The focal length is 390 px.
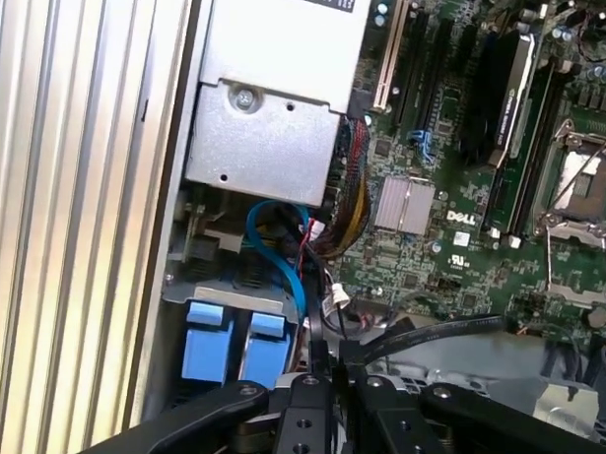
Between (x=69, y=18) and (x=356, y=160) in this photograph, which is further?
(x=69, y=18)

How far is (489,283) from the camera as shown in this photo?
345mm

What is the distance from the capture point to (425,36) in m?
0.31

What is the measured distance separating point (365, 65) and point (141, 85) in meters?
0.18

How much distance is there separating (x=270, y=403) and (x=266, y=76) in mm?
130

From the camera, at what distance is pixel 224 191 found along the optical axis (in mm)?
221

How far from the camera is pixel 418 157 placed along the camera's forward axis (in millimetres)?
325

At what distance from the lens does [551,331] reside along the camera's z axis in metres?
0.35

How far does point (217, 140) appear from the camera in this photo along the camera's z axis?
0.17m

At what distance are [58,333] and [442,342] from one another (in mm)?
349

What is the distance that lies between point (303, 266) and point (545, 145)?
23.7cm

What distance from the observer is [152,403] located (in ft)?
0.75

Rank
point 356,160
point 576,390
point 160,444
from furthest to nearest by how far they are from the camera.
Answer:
point 576,390
point 356,160
point 160,444

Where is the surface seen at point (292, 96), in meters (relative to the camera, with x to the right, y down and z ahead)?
(-0.005, -0.057, 0.171)

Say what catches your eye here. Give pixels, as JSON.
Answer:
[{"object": "thin blue disk wire", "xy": [292, 273]}]

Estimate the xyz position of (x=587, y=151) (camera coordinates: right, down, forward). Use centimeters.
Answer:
(24.4, -6.5, 33.3)

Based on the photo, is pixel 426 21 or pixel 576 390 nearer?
pixel 576 390

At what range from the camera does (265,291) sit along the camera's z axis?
209mm
